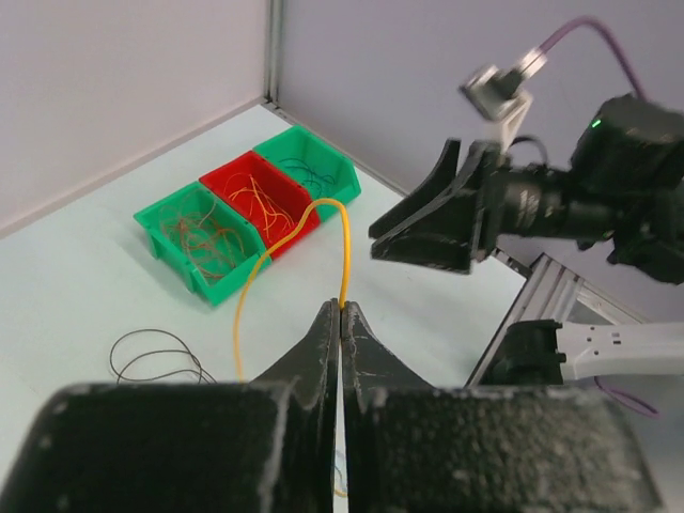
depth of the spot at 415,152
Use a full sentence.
The distance between the lens and the spot at 415,152 is 88.6 cm.
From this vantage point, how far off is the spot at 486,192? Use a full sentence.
Seen from the camera, the spot at 486,192 lies at a depth of 31.2 cm.
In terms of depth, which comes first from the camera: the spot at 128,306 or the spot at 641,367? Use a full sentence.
For the spot at 128,306 versus the spot at 641,367, closer to the camera is the spot at 641,367.
